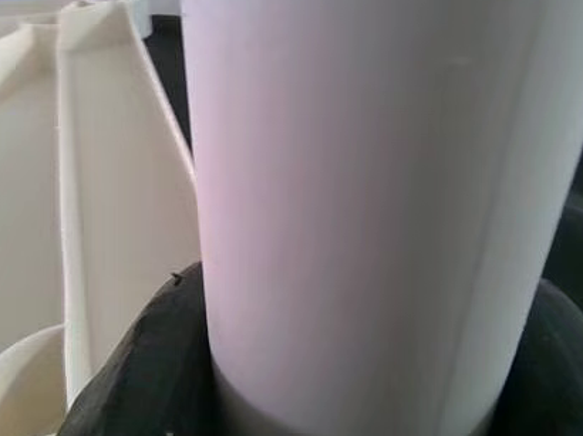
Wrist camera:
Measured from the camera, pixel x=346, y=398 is 0.058 metres away.
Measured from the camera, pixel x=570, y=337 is 0.064 metres away.
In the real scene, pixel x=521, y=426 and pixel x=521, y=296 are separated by 0.015 metres, point to point.
